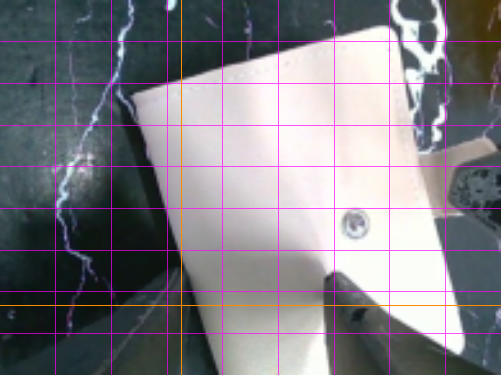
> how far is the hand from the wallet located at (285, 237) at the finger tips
It's 16 mm.
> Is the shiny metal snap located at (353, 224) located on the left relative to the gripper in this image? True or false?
False.
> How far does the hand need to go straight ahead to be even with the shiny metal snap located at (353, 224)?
15 mm.
